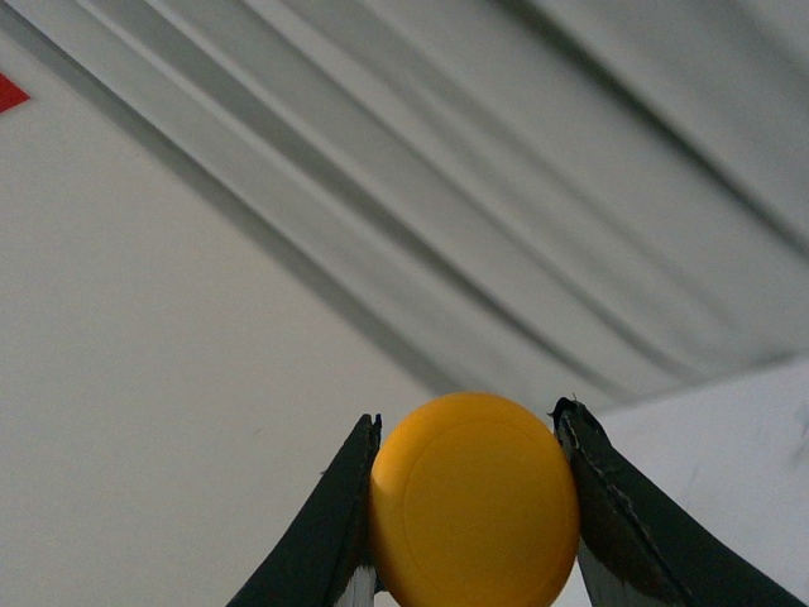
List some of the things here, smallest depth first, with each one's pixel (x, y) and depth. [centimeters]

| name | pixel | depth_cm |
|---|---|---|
| white curtain | [541, 201] | 54.6 |
| red object | [10, 95] | 85.1 |

